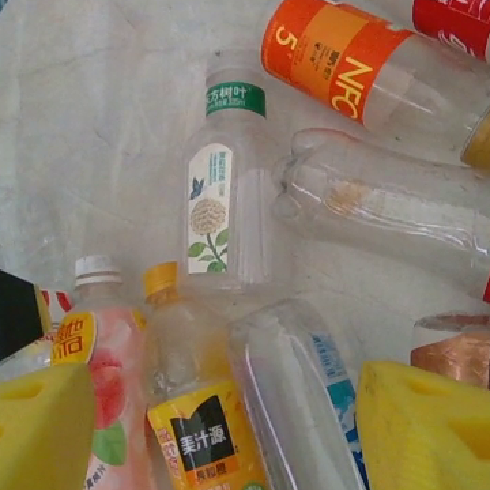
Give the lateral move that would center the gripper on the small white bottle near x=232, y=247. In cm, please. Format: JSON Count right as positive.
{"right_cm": 0.7}
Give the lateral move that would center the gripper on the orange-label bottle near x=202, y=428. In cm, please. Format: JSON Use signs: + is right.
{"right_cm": -0.9}
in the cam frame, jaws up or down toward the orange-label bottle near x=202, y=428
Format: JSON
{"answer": "down"}
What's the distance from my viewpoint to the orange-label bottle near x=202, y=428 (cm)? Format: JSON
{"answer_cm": 28.2}
